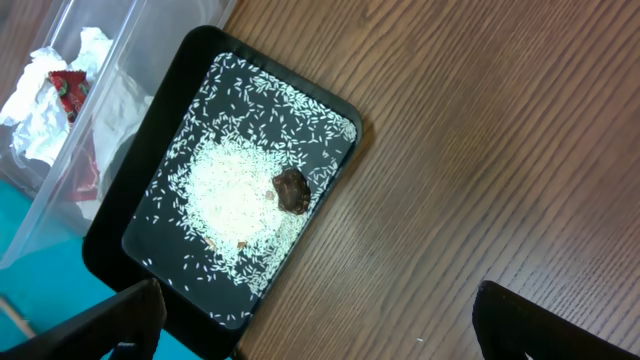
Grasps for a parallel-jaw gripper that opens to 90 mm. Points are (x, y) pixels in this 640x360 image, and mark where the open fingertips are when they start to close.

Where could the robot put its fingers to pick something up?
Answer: [[275, 205], [311, 175]]

